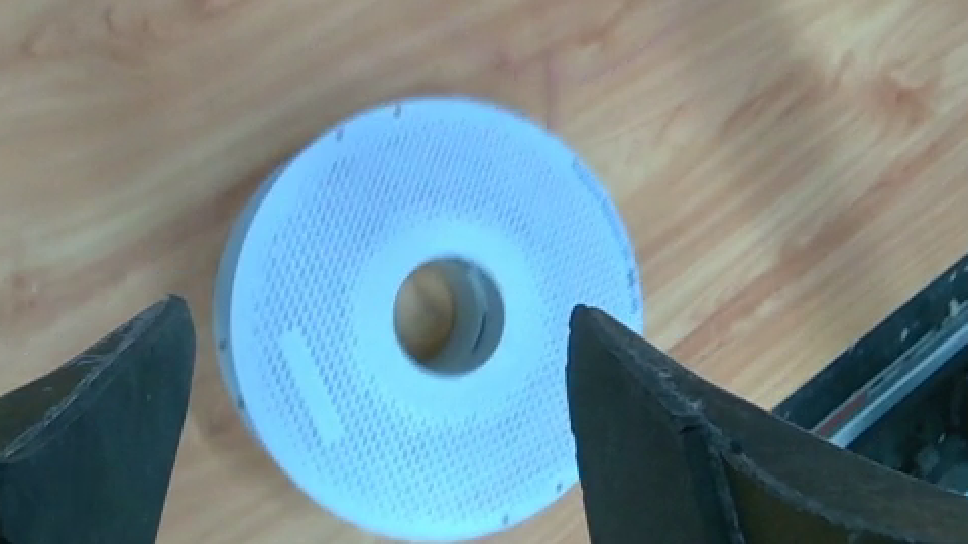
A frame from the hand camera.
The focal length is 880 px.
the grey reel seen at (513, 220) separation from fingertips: 26.6 centimetres
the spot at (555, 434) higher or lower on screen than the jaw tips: lower
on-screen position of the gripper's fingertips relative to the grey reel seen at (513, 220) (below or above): below
